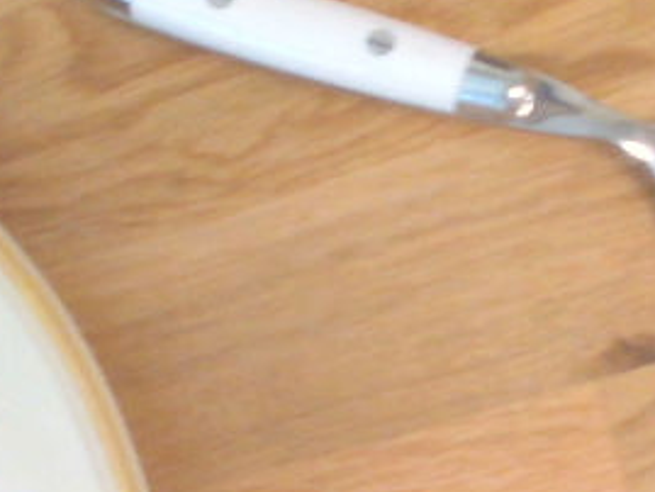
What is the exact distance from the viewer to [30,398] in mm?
247

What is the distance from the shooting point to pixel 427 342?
0.265 metres

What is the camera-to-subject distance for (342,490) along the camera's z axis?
26.1cm

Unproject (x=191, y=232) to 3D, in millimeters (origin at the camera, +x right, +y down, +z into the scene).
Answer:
(-25, -3, 274)

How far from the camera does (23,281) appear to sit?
9.88 inches

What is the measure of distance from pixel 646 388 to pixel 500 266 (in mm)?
33

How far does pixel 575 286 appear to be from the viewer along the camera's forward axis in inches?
10.40

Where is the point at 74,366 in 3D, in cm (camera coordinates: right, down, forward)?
(-4.3, 2.0, 24.7)

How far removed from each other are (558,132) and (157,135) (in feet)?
0.245

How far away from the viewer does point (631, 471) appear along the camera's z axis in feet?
0.842

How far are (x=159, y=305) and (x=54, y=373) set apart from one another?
0.103 feet

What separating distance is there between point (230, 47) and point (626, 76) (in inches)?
2.82

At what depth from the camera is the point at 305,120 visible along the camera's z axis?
27.6cm

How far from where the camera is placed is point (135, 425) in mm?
268

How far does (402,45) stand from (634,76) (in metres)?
0.044

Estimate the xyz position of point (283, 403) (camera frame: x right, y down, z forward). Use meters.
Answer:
(-0.008, 0.028, 0.266)

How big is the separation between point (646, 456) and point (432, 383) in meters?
0.039

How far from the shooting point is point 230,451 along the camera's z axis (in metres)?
0.265
